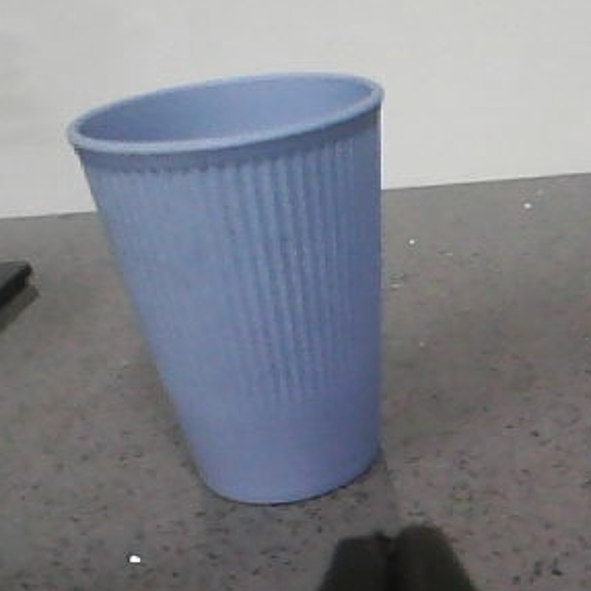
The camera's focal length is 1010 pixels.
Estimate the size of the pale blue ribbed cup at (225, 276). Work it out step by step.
Actual span ≈ 12.2 cm
Opposite edges: (225, 79), (225, 495)
Span in pixels = 495 − 79 = 416 px
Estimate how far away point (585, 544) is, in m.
0.252
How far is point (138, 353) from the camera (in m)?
0.395
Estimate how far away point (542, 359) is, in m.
0.350
